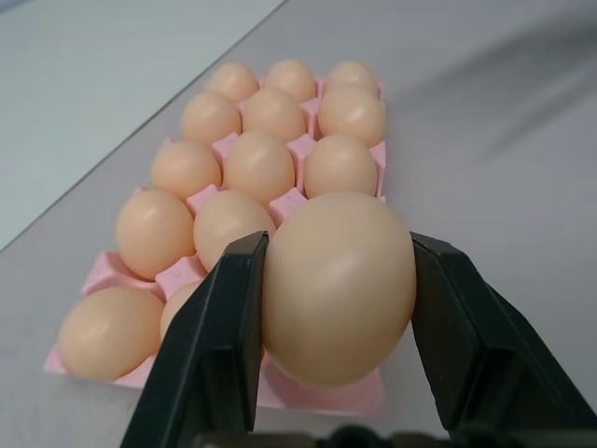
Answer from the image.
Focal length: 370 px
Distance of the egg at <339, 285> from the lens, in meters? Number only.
0.078
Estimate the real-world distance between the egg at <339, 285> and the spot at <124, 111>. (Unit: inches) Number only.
11.7
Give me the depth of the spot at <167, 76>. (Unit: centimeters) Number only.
34.0
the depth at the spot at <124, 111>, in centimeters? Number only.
30.7
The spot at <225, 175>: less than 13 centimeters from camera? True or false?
false
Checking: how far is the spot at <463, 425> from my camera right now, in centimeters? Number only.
6.9
